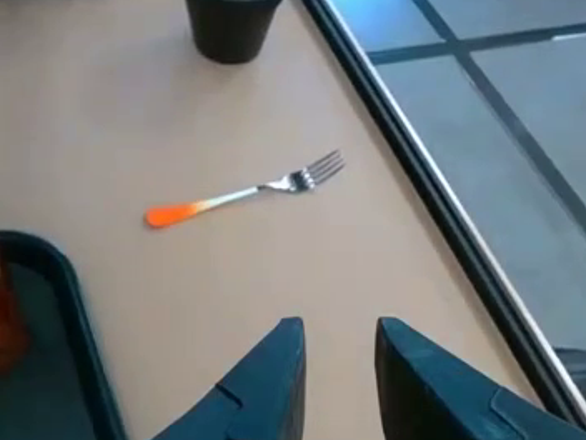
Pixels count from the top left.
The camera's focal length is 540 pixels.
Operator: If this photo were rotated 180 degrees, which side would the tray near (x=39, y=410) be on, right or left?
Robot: Right
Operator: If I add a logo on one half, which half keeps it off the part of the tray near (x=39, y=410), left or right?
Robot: Right
